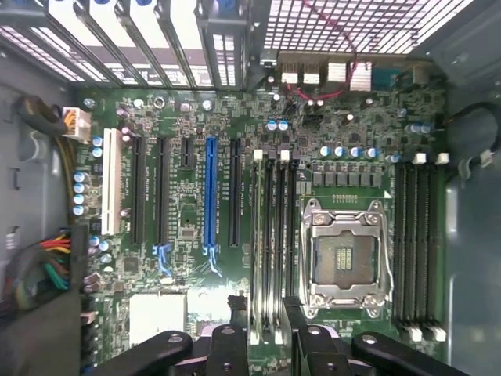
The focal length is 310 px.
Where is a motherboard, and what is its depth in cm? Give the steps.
Location: (261, 196)
Opposite edges: (91, 233), (442, 228)
Size in the image = sqrt((442 - 91)^2 + (233 - 228)^2) = 351 px
Physical size: about 30.3 cm
Depth = focal length * physical size / size in the image = 310 * 30.3 / 351 = 26.8 cm
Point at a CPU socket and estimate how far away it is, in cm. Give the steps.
Location: (343, 254)
Opposite edges: (344, 210), (346, 307)
Size in the image = sqrt((346 - 344)^2 + (307 - 210)^2) = 97 px
Physical size: about 8.3 cm
Depth = focal length * physical size / size in the image = 310 * 8.3 / 97 = 26.5 cm
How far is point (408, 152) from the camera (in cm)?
25.7
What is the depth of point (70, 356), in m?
0.223
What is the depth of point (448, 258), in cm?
26.8
